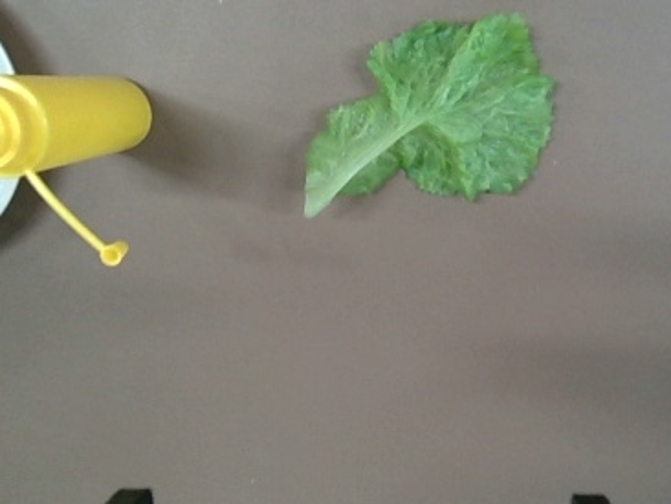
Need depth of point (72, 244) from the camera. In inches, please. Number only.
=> 19.9
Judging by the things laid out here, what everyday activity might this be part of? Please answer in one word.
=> Cooking
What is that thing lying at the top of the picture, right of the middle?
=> A green lettuce leaf
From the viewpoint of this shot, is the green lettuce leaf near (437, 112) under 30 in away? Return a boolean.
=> true
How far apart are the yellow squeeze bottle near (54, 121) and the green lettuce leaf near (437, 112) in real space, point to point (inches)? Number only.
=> 8.3
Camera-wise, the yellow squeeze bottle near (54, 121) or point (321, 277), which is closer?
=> yellow squeeze bottle near (54, 121)
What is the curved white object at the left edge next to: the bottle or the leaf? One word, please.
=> Bottle
